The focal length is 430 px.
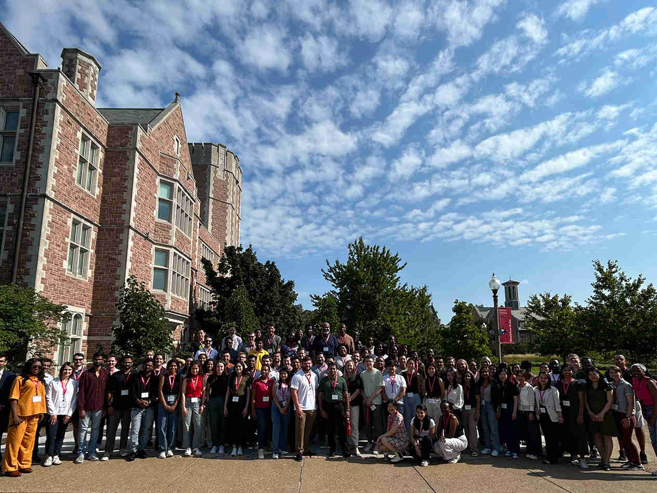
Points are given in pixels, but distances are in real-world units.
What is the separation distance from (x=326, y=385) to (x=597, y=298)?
1966cm

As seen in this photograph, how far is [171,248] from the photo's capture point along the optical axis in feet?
59.8

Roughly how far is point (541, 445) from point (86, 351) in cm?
1349

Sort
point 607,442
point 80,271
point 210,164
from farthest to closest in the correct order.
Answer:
point 210,164
point 80,271
point 607,442

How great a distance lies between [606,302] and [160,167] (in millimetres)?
22198

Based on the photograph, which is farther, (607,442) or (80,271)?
(80,271)

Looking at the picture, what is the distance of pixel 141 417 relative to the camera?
774cm

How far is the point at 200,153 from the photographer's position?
34.9 metres

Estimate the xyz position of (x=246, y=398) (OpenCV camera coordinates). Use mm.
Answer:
(-1532, 2826, 8070)

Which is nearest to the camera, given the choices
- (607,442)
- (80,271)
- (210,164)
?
(607,442)

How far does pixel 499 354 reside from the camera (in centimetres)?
1325

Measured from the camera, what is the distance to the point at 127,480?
247 inches

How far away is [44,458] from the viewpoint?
716 centimetres

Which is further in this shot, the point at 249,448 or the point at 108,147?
the point at 108,147

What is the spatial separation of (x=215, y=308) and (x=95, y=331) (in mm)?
8608

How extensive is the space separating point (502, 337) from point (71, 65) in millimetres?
18383

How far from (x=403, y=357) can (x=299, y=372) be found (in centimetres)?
225

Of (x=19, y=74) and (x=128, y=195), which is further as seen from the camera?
(x=128, y=195)

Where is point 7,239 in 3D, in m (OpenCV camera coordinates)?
(-8.89, -0.18, 12.01)

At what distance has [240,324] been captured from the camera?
61.9 feet

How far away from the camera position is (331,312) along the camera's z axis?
73.5ft

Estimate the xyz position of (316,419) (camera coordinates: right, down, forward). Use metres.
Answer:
(-0.23, 3.42, 8.60)

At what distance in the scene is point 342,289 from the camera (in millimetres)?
24469
